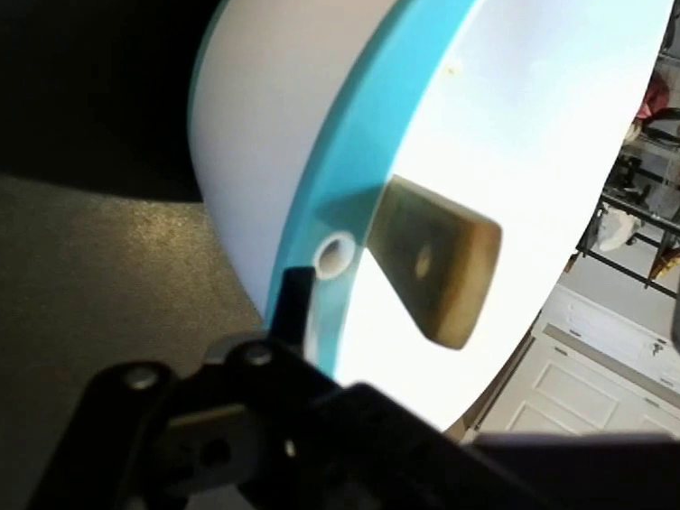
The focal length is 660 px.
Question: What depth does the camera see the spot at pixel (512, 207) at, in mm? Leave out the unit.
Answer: 424

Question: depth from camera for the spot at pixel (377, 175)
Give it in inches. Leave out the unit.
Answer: 6.8

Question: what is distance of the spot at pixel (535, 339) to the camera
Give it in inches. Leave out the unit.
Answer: 178.6

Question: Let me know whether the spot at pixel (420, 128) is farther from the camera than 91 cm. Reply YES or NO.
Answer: NO.

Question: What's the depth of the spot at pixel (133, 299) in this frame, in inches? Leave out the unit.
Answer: 14.1

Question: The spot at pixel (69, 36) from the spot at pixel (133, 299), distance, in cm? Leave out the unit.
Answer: 14.5

